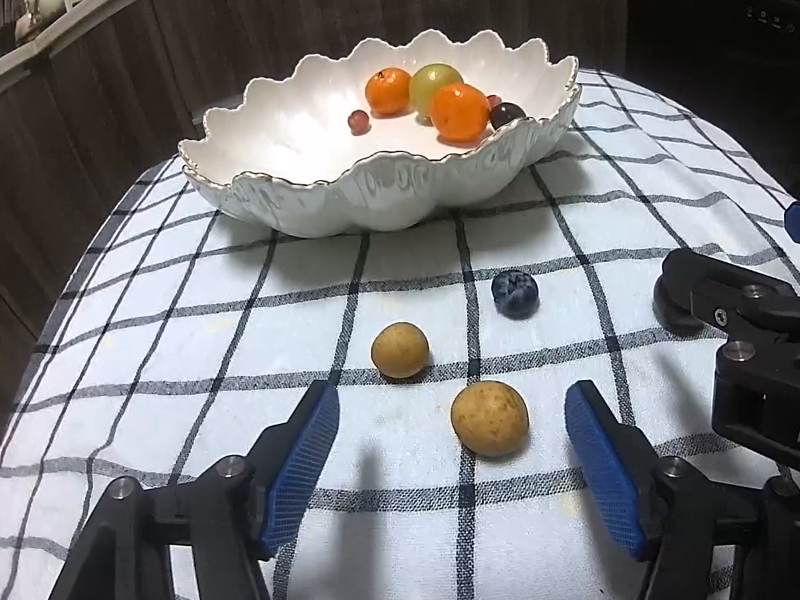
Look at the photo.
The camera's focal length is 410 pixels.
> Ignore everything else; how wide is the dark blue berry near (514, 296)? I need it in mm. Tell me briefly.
The dark blue berry near (514, 296) is approximately 21 mm in width.
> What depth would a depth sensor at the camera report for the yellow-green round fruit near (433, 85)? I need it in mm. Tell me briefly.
The yellow-green round fruit near (433, 85) is at a depth of 300 mm.
